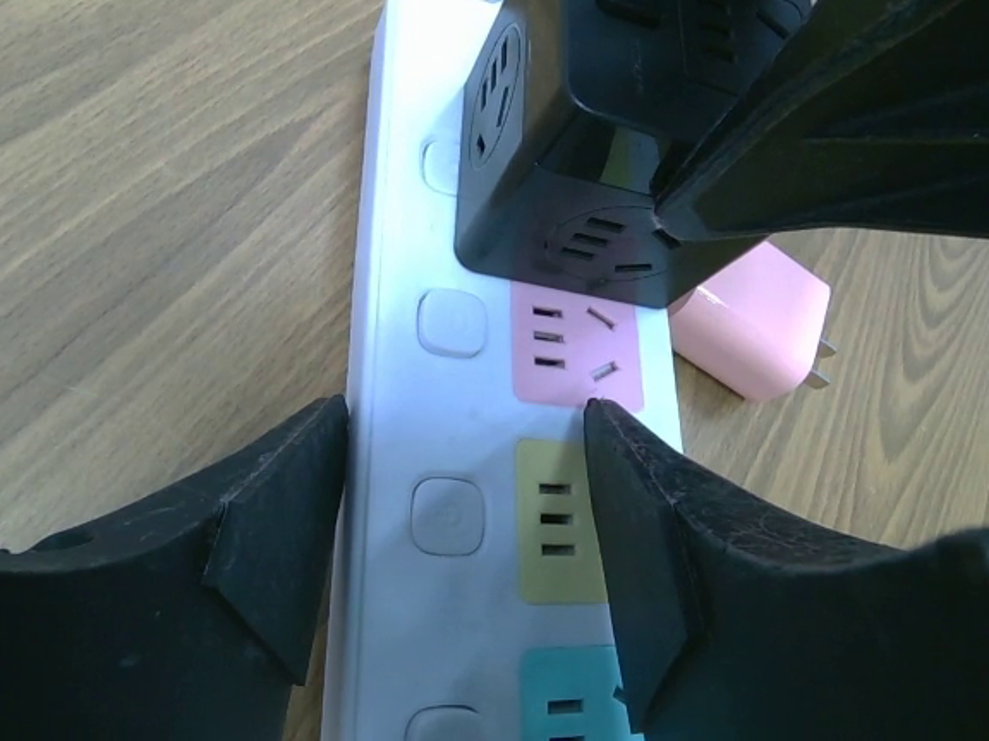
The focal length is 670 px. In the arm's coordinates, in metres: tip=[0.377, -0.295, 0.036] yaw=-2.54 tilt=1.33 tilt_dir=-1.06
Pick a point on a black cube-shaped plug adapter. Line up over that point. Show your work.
Black cube-shaped plug adapter: at (634, 28)
Spot straight below the gripper: (466, 411)
Offset right in the picture ≈ 0.010 m
Offset up in the picture ≈ 0.048 m
Picture right, in the arm's axes = (cos(yaw), sin(yaw)) = (cos(-2.54), sin(-2.54)) = (-0.824, -0.566)
Picture up, in the arm's axes = (-sin(yaw), cos(yaw)) = (0.566, -0.824)
Move = offset right × picture right + offset up × picture up = 0.010 × (-0.824, -0.566) + 0.048 × (0.566, -0.824) = (0.019, -0.045) m
Goal = tip + move = (0.377, -0.295) + (0.019, -0.045) = (0.396, -0.340) m
Length of the move = √(0.019² + (-0.045)²) = 0.049 m
Lined up before the move (within 0.02 m)? 0.049 ≥ 0.02, so no
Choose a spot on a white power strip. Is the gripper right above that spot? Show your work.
White power strip: at (471, 633)
Spot straight below the gripper: (466, 411)
Offset right in the picture ≈ 0.000 m
Offset up in the picture ≈ -0.046 m
Picture right, in the arm's axes = (cos(yaw), sin(yaw)) = (cos(-2.54), sin(-2.54)) = (-0.824, -0.566)
Picture up, in the arm's axes = (-sin(yaw), cos(yaw)) = (0.566, -0.824)
Move = offset right × picture right + offset up × picture up = 0.000 × (-0.824, -0.566) + (-0.046) × (0.566, -0.824) = (-0.026, 0.038) m
Goal = tip + move = (0.377, -0.295) + (-0.026, 0.038) = (0.351, -0.257) m
Length of the move = √((-0.026)² + 0.038²) = 0.046 m
Lined up (within 0.02 m)? 0.046 ≥ 0.02, so no
